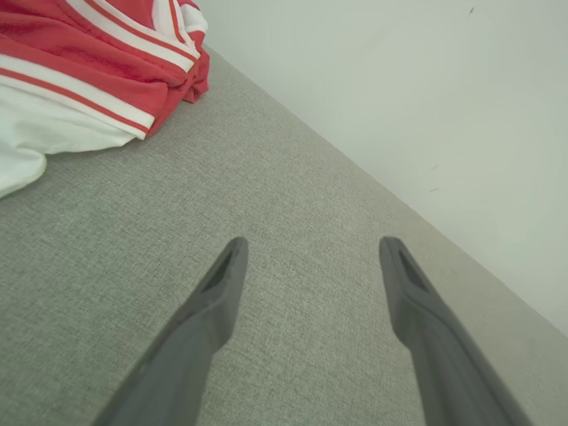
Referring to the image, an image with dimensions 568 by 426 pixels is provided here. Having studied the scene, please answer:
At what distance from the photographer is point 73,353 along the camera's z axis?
5.59 inches

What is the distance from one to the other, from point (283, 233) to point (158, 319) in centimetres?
11.2

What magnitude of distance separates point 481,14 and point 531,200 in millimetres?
353

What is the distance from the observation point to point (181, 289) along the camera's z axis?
0.18 metres

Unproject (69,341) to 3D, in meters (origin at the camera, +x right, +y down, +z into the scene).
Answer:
(-0.094, 0.057, 0.144)

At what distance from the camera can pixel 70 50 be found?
0.649 ft

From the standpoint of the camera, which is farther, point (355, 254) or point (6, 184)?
point (355, 254)

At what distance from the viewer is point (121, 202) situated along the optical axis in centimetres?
19.8

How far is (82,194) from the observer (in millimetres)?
188

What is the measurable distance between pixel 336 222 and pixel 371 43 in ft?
1.25

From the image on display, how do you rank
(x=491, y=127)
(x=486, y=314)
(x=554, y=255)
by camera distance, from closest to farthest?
(x=486, y=314) → (x=491, y=127) → (x=554, y=255)

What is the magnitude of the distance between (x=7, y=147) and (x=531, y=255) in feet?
2.75

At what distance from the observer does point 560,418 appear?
1.022 ft

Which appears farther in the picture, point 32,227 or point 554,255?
point 554,255

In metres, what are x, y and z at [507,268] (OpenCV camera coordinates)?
(0.503, 0.124, 0.682)

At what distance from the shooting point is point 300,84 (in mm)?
593

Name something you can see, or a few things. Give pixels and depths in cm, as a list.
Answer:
- garment (11, 82): 17.9 cm

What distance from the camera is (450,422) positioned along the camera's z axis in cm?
5.6
